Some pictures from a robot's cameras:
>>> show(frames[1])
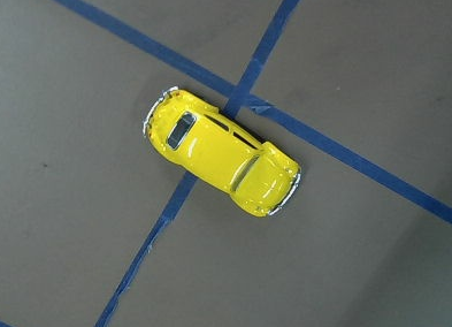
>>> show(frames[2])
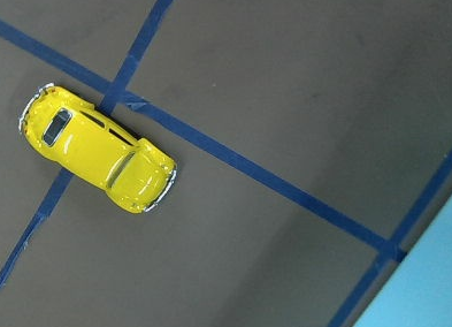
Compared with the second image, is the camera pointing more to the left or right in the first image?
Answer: left
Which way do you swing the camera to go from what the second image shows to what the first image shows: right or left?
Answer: left
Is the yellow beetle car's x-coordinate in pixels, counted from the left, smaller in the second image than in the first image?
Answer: yes
